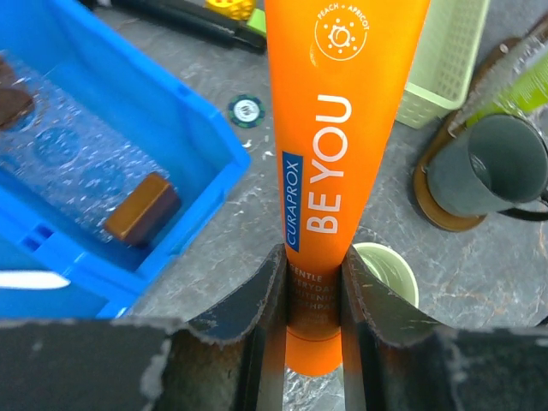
open gripper how much for the poker chip? 1.6 inches
how far away is the grey mug at pixel (489,170) from the poker chip at pixel (247,111) 11.1 inches
Which is further off, the orange toothpaste tube or the grey mug? The grey mug
